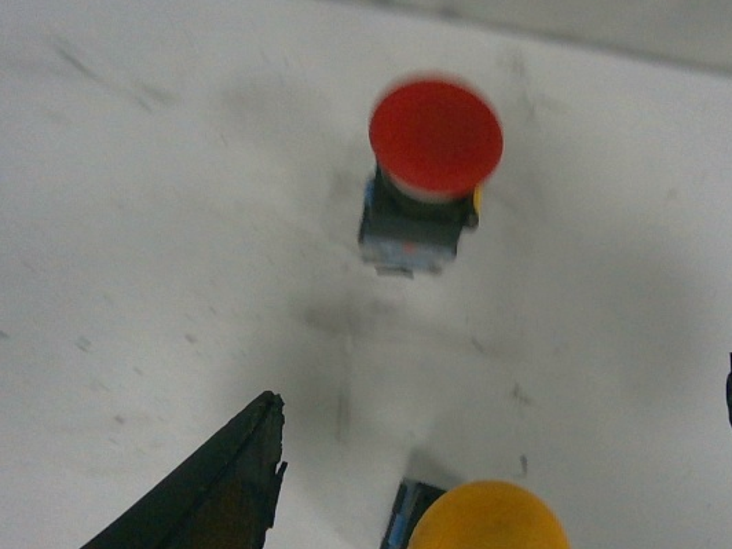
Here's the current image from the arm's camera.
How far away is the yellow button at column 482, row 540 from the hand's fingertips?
3.9 centimeters
